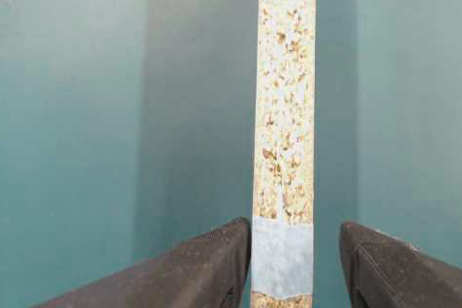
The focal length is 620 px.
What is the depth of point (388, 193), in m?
0.202
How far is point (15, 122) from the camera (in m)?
0.201
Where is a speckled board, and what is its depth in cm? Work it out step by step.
Pixel: (283, 201)
Edges: (253, 201), (313, 202)
Apparent size = √((313 − 253)² + (202 − 201)²) = 60 px
Real size ≈ 1.5 cm
Depth = focal length × real size / apparent size = 620 × 1.5 / 60 = 15.5 cm
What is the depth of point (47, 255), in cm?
19.4
